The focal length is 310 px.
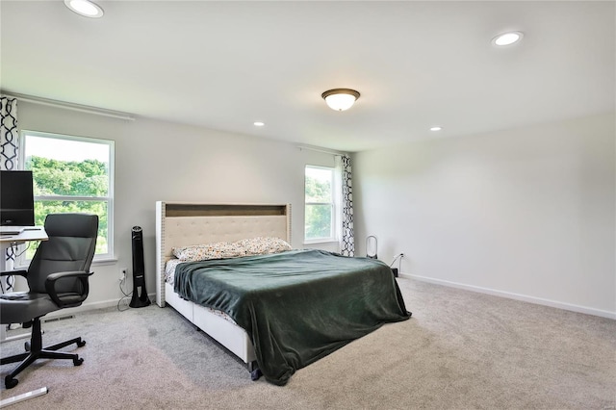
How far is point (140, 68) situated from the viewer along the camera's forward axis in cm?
259

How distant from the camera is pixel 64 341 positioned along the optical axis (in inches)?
111

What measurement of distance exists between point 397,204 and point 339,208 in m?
1.22

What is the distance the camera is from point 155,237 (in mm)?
4137

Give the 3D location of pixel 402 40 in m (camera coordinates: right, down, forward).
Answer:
(0.64, -1.11, 2.11)

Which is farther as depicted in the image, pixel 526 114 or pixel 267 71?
pixel 526 114

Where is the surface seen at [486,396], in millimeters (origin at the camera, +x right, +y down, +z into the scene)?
(1196, 1279, 2086)

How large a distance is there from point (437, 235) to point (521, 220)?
4.01 ft

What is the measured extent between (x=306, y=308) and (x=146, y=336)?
1.60 m

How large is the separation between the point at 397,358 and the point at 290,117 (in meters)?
2.95

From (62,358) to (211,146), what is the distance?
3.08 metres

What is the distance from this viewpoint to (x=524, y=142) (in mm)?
4289

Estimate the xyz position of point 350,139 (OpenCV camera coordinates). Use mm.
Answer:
(721, -1110, 5246)

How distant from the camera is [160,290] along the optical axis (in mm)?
3826

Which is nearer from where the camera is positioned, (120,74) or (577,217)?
(120,74)

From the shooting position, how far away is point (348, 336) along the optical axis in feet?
9.63

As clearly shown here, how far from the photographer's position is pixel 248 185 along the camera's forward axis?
5.06 meters

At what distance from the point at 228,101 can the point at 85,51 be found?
133 centimetres

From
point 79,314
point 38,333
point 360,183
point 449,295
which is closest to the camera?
point 38,333

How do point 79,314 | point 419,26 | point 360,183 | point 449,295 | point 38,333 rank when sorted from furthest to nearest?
point 360,183
point 449,295
point 79,314
point 38,333
point 419,26

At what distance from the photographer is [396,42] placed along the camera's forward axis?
84.2 inches

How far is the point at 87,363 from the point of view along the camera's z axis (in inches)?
97.0
